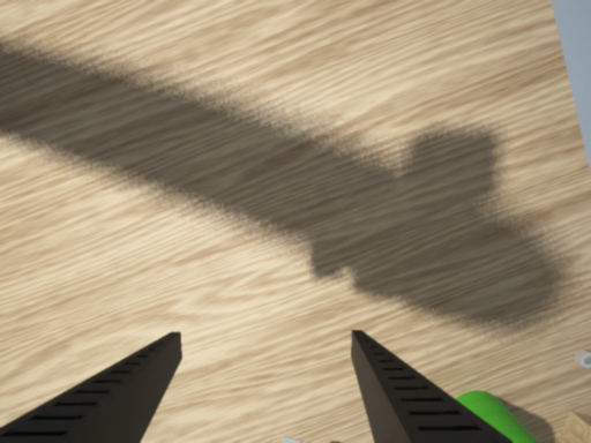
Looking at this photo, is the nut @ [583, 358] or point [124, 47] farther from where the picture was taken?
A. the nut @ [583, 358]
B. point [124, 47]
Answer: A. the nut @ [583, 358]
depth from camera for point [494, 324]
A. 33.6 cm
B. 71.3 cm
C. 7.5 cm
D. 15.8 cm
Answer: A. 33.6 cm
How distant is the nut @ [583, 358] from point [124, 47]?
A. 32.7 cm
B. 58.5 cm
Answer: B. 58.5 cm
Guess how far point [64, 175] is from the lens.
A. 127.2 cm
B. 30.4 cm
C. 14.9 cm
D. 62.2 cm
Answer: B. 30.4 cm
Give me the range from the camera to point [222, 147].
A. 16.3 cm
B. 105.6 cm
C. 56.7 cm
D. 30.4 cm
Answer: D. 30.4 cm
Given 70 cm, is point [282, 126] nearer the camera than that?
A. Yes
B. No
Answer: A. Yes
